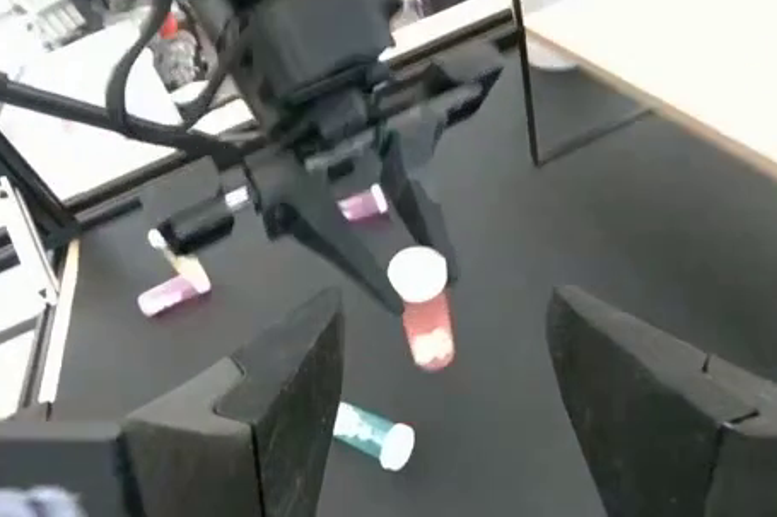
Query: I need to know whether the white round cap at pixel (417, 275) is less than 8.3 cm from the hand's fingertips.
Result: no
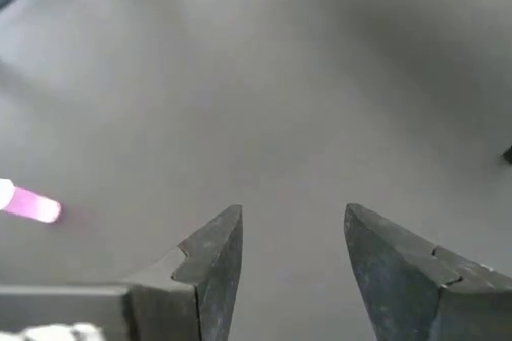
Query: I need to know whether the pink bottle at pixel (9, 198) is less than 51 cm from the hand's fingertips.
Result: yes
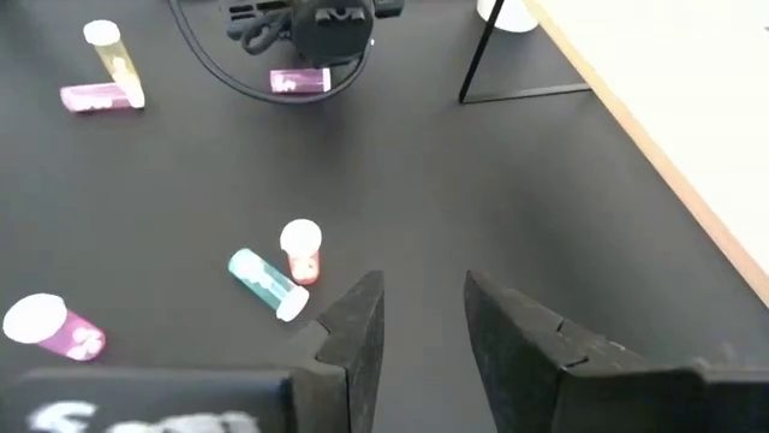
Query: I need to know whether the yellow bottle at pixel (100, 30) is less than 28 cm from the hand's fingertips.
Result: no
